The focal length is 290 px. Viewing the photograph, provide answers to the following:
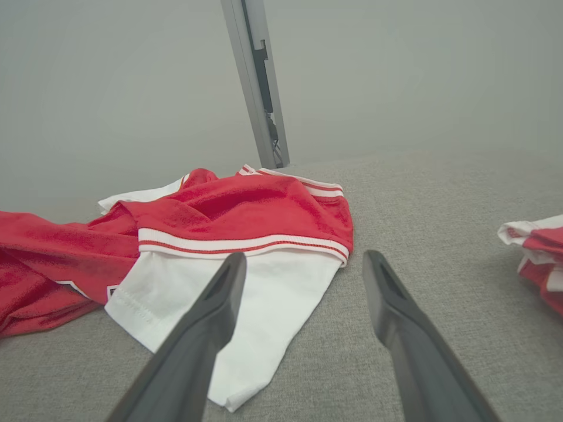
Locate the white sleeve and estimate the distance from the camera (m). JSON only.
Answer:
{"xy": [254, 304], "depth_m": 0.191}

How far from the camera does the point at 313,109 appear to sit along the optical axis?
0.651 metres

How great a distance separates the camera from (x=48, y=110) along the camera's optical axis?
65.2cm

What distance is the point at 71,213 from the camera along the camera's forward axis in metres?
0.393

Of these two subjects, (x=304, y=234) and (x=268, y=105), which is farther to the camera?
(x=268, y=105)

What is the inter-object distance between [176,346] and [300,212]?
19.4 centimetres

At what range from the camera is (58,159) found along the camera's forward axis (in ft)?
2.323

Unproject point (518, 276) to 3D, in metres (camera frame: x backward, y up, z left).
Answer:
(-0.184, -0.045, -0.163)

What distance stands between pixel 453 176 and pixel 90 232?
0.349m

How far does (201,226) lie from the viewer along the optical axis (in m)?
0.234

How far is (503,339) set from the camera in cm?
15.0

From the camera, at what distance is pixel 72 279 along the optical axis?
205mm

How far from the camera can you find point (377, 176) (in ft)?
1.120

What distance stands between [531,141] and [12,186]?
127.3 cm

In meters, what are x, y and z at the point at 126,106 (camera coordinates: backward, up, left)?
(-0.648, 0.221, 0.328)

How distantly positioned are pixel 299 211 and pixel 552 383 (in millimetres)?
197

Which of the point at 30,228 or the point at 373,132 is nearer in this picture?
the point at 30,228

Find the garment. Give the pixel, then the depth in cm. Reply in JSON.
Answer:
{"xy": [243, 211], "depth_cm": 25.4}
